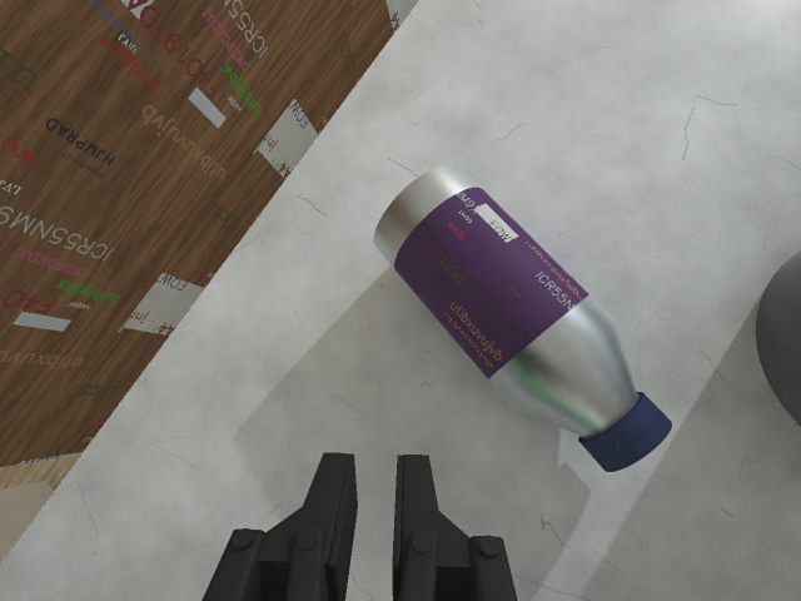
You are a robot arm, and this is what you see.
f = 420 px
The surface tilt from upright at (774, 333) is 6°.
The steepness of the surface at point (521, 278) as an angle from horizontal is 13°.
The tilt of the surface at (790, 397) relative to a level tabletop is 83°.
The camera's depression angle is 74°.
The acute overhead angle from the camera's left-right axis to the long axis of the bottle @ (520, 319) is 51°.
